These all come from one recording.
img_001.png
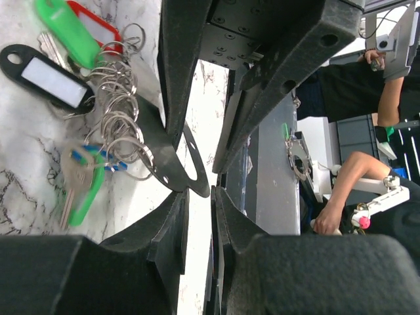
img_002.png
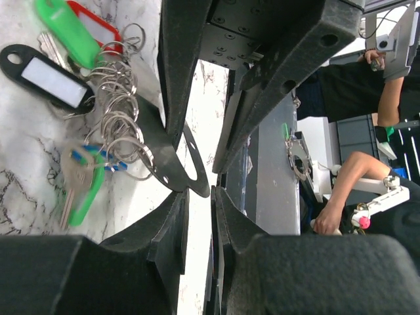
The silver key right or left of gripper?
Left
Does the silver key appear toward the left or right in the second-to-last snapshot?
Left
